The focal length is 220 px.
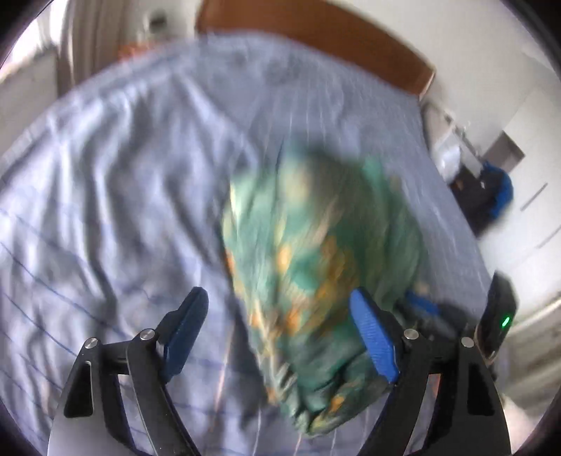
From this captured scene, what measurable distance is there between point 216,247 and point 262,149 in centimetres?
21.9

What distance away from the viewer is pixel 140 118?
0.309 metres

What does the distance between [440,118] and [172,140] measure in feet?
6.366

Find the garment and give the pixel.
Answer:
[316, 252]

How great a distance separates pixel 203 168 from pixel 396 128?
116.0cm

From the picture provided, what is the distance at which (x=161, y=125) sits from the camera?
1.045ft

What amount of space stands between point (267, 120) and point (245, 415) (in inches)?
20.59

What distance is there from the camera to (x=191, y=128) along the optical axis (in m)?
0.332

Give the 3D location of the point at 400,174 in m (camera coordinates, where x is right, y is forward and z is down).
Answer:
(0.382, 0.586, -0.179)

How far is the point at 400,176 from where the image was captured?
1.906 feet

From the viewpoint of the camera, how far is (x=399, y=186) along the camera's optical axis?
539 millimetres

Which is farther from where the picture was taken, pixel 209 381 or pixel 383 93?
pixel 383 93

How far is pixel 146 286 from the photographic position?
185 mm

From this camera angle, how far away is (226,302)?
0.672 feet

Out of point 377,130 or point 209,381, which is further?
point 377,130

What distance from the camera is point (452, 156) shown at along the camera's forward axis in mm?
1268

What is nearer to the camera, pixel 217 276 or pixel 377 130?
pixel 217 276

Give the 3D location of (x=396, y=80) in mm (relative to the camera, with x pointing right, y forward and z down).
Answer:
(914, 1186, -1179)
